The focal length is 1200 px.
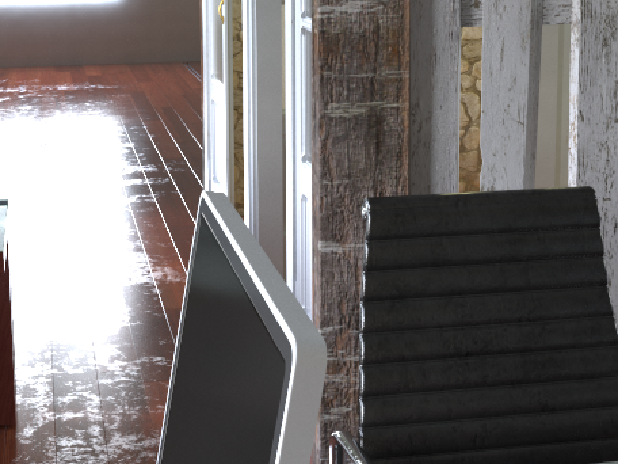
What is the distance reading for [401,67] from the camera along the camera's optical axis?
2300mm

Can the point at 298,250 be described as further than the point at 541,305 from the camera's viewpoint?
Yes

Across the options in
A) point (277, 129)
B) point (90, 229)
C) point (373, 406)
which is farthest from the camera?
point (90, 229)

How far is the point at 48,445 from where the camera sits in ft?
11.5

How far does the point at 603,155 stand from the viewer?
8.17ft

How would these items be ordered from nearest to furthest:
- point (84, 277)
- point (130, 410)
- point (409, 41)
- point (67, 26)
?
point (409, 41)
point (130, 410)
point (84, 277)
point (67, 26)

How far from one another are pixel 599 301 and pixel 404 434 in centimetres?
42

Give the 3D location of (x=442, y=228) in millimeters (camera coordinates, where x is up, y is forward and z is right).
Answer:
(8, 2080, 227)

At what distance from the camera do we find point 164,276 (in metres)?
5.06

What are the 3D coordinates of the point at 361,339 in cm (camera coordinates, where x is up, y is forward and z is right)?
(-18, 207, 9)

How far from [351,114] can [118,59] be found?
9844 millimetres

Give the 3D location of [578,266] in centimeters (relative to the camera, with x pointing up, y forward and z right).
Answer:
(-6, 215, 47)

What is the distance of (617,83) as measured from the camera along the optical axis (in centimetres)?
246

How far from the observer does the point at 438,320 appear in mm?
2092

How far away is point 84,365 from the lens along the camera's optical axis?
4090mm

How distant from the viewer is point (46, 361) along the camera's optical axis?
4119 millimetres

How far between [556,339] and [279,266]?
2.69 meters

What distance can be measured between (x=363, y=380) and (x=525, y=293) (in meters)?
0.33

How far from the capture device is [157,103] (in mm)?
9410

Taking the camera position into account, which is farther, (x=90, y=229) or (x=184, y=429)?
(x=90, y=229)

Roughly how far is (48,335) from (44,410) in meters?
0.66

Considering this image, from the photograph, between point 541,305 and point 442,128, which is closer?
point 541,305

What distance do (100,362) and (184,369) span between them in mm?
2933
